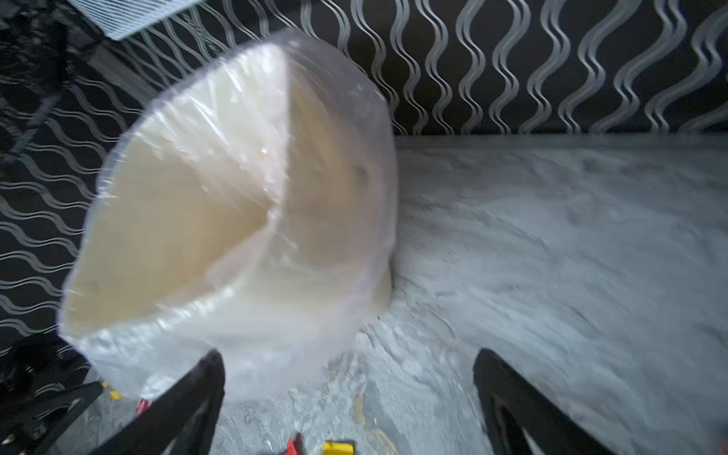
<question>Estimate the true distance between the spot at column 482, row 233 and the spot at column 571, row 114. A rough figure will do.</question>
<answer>about 7in</answer>
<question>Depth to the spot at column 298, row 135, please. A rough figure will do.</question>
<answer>about 6in</answer>
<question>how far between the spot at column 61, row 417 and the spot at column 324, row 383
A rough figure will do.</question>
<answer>about 11in</answer>
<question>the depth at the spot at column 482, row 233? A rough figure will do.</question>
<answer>about 13in</answer>
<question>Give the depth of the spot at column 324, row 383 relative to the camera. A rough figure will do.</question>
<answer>about 14in</answer>
